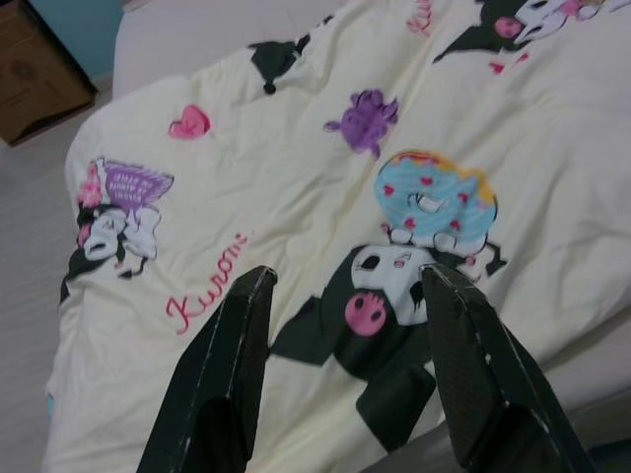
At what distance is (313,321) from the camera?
0.396 metres

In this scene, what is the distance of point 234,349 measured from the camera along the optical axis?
7.5cm

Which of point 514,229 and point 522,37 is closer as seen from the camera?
point 514,229

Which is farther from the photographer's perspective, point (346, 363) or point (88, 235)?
point (88, 235)

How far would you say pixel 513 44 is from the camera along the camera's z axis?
1.788 ft

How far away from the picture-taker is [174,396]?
6.8 cm

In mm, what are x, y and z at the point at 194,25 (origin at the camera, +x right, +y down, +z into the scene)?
(-277, -468, 886)

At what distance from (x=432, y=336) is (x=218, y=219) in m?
0.442

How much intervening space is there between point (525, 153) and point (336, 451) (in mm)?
362

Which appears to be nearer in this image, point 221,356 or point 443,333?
point 221,356

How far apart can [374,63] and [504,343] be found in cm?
58.4

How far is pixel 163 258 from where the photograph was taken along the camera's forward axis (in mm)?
510

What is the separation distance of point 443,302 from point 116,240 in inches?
21.52

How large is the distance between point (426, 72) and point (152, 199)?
0.423m

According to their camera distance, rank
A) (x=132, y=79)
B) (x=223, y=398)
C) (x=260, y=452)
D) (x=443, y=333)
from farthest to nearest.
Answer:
(x=132, y=79)
(x=260, y=452)
(x=443, y=333)
(x=223, y=398)

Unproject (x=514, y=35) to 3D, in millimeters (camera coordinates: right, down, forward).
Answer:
(265, -276, 552)

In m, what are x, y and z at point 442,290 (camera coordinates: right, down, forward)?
(0.030, 0.013, 0.101)

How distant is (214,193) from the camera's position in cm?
54.4

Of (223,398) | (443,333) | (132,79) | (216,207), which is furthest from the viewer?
(132,79)

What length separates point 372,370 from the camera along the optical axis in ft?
1.213

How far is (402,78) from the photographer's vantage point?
0.571 m

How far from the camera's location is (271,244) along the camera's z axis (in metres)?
0.473

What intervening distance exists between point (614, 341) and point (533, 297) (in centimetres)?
8.1
